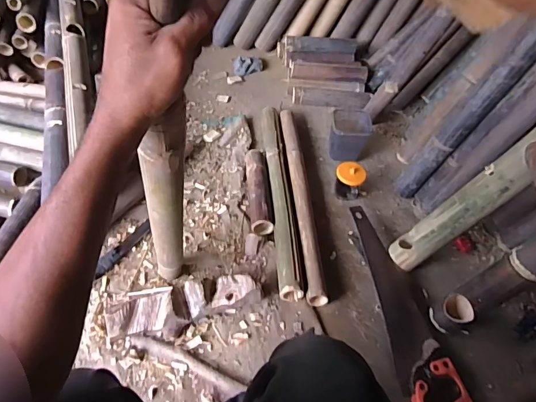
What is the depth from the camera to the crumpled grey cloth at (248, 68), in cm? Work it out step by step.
Edge pixels: (233, 67), (264, 67)
True size across the view ~ 12.0 cm
Apparent size = 264 - 233 = 31 px
Focal length ~ 410 px
Depth = focal length * true size / apparent size = 410 * 12.0 / 31 = 158.7 cm
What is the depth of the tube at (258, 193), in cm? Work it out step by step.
Edge pixels: (251, 149), (263, 236)
True size across the view ~ 24.4 cm
Apparent size = sqrt((263 - 251)**2 + (236 - 149)**2) = 88 px
Depth = focal length * true size / apparent size = 410 * 24.4 / 88 = 113.7 cm
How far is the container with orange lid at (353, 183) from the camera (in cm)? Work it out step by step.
Edge pixels: (351, 161), (351, 200)
True size across the view ~ 10.8 cm
Apparent size = 200 - 161 = 39 px
Depth = focal length * true size / apparent size = 410 * 10.8 / 39 = 113.5 cm
